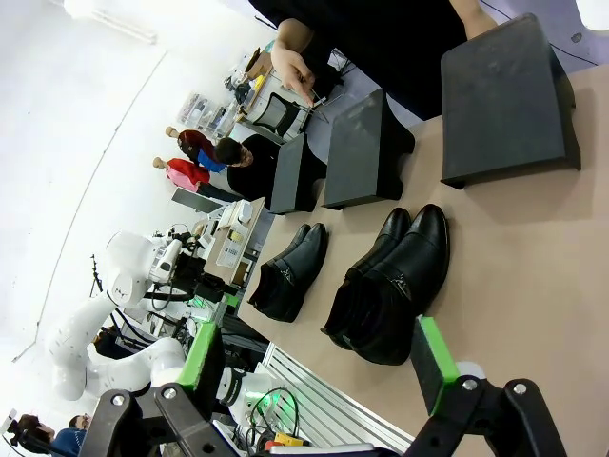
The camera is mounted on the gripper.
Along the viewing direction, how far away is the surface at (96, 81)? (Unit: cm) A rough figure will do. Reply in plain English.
From the viewpoint of this photo, the surface at (96, 81) is 454 cm away.
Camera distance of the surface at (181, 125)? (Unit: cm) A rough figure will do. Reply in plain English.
The camera is separated from the surface at (181, 125) by 539 cm.
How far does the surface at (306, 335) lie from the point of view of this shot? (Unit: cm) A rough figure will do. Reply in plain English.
From where the picture was taken, the surface at (306, 335) is about 78 cm away.
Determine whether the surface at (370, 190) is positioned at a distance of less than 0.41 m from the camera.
no
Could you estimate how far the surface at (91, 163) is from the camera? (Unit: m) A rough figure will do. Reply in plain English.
From the viewpoint of this photo, the surface at (91, 163) is 4.52 m away.
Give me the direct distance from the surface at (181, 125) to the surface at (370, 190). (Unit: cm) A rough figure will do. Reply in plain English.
The surface at (181, 125) and the surface at (370, 190) are 550 cm apart.
